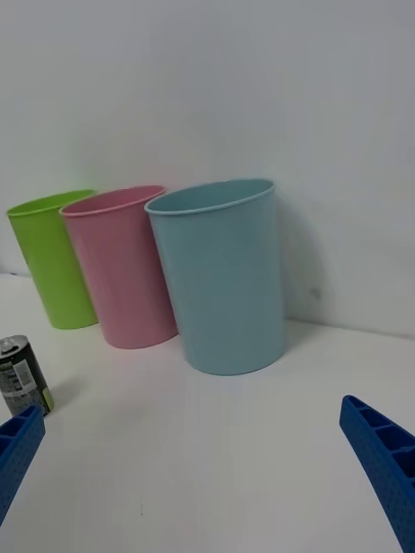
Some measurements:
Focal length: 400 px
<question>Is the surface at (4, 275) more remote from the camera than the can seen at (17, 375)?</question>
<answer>Yes.</answer>
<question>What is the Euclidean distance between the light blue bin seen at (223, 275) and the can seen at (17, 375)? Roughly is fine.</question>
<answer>0.27 m.</answer>
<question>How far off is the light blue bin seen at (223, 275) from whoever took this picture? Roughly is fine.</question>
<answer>0.47 m.</answer>
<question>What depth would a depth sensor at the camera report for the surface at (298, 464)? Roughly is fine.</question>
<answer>0.37 m.</answer>
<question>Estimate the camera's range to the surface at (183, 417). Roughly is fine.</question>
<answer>0.46 m.</answer>
